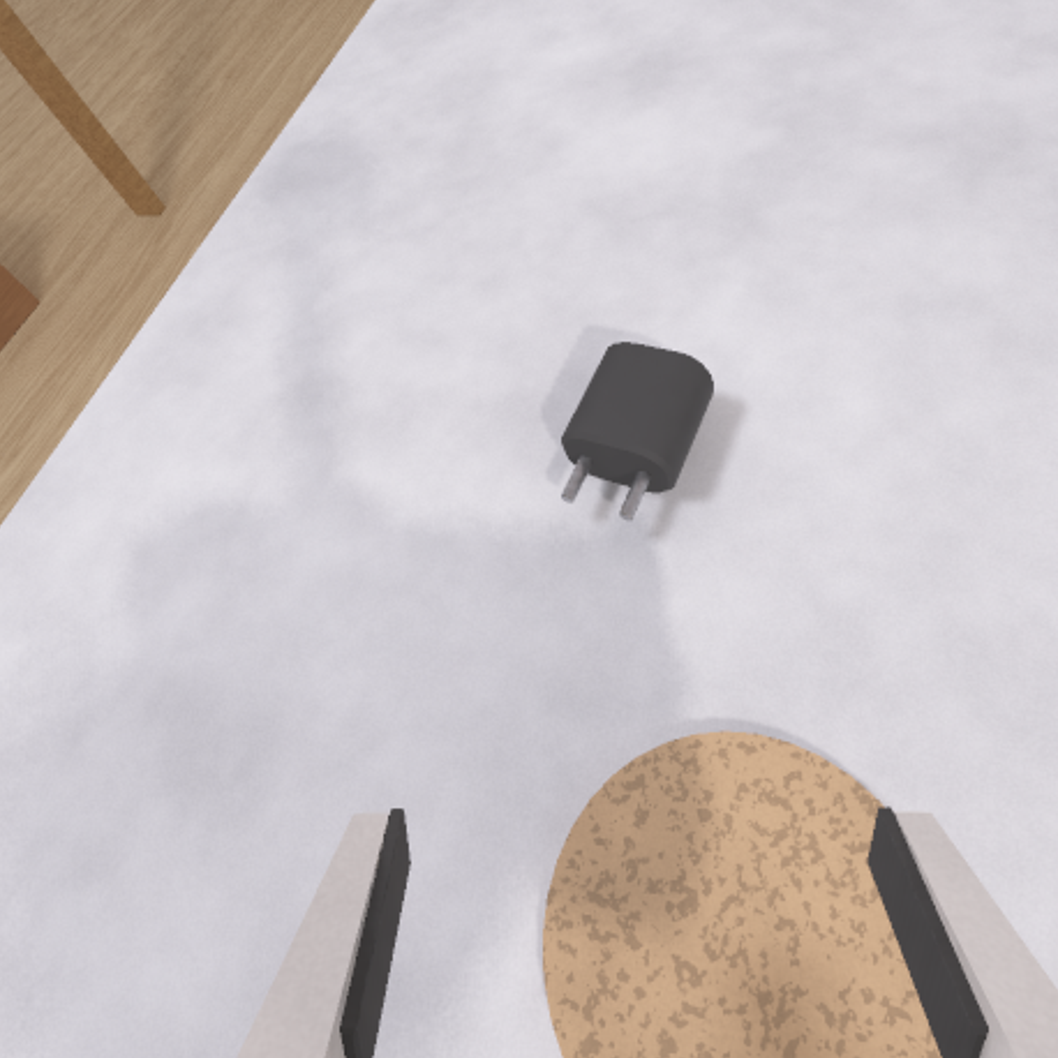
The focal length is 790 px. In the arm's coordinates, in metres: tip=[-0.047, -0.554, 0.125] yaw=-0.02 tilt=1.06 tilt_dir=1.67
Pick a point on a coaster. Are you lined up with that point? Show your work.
Coaster: at (726, 915)
Where the gripper would land if lowered vertically: (686, 889)
Gap right in the image ≈ 0.008 m
Gap up in the image ≈ -0.005 m
Image right, in the arm's axes = (cos(yaw), sin(yaw)) = (cos(-0.02), sin(-0.02)) = (1.000, -0.020)
Image up, in the arm's axes = (-sin(yaw), cos(yaw)) = (0.020, 1.000)
Move = gap right × image right + gap up × image up = 0.008 × (1.000, -0.020) + (-0.005) × (0.020, 1.000) = (0.008, -0.005) m
New position = tip + move = (-0.047, -0.554) + (0.008, -0.005) = (-0.039, -0.559) m
Distance to move = √(0.008² + (-0.005)²) = 0.009 m
Lined up (within 0.02 m)? 0.009 < 0.02, so yes
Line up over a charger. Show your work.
Charger: at (636, 421)
Where the gripper would land if lowered vertically: (686, 889)
Gap right in the image ≈ -0.002 m
Gap up in the image ≈ 0.116 m
Image right, in the arm's axes = (cos(yaw), sin(yaw)) = (cos(-0.02), sin(-0.02)) = (1.000, -0.020)
Image up, in the arm's axes = (-sin(yaw), cos(yaw)) = (0.020, 1.000)
Move = gap right × image right + gap up × image up = -0.002 × (1.000, -0.020) + 0.116 × (0.020, 1.000) = (0.000, 0.116) m
New position = tip + move = (-0.047, -0.554) + (0.000, 0.116) = (-0.047, -0.438) m
Distance to move = √(0.000² + 0.116²) = 0.116 m
Already lined up (within 0.02 m)? 0.116 ≥ 0.02, so no
